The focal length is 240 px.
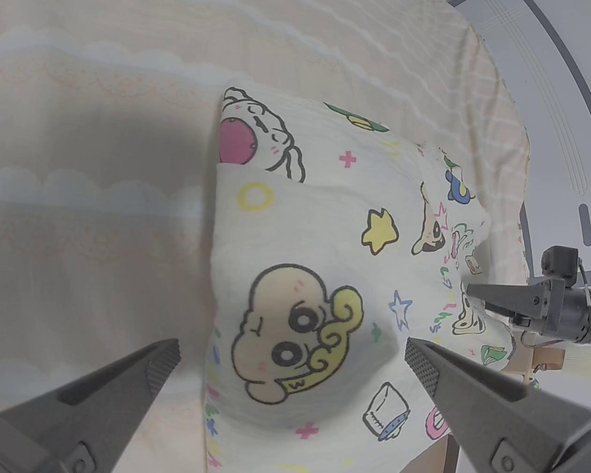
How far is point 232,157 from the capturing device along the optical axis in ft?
0.280

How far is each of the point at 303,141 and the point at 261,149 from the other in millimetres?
18

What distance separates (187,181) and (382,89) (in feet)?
0.737

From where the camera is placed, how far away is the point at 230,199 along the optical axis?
0.079 meters

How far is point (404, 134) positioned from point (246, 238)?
23.1 centimetres

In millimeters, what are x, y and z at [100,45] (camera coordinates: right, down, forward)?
(-101, -97, 80)

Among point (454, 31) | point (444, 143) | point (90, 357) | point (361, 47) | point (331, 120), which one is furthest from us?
point (454, 31)

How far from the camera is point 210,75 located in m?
0.115

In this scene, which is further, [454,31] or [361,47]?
[454,31]

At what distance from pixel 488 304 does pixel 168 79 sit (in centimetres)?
33.5

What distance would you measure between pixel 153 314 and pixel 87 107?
0.098 metres

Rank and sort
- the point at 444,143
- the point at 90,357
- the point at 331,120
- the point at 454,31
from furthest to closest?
the point at 454,31 > the point at 444,143 > the point at 331,120 > the point at 90,357

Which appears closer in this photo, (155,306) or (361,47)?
(155,306)

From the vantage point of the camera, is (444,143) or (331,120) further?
(444,143)

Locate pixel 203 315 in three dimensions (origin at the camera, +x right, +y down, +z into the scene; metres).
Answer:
(-0.041, 0.035, 0.101)

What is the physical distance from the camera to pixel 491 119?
508mm

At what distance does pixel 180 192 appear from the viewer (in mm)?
102

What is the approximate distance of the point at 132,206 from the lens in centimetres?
8.9

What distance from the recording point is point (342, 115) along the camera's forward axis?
11.5 cm

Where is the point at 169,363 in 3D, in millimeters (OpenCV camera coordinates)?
(-49, 50, 83)

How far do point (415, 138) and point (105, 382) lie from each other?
12.19 inches

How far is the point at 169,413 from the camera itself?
0.279ft

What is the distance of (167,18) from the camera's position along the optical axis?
102 millimetres
